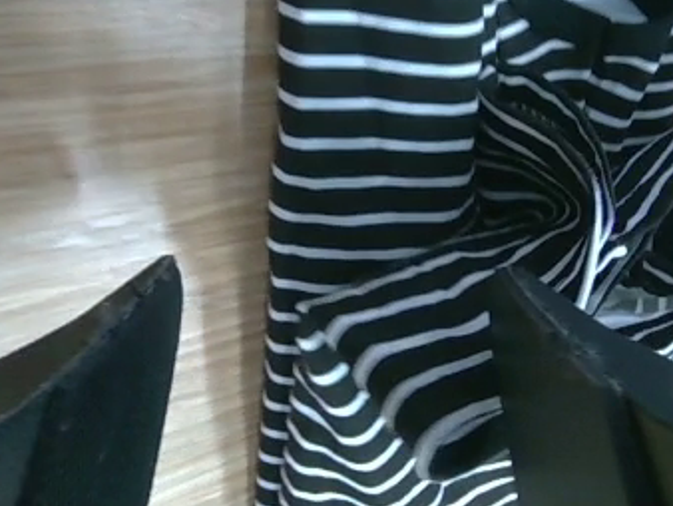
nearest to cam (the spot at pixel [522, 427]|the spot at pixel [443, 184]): spot at pixel [522, 427]
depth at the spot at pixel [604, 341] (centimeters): 10.0
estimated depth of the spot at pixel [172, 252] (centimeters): 18.3
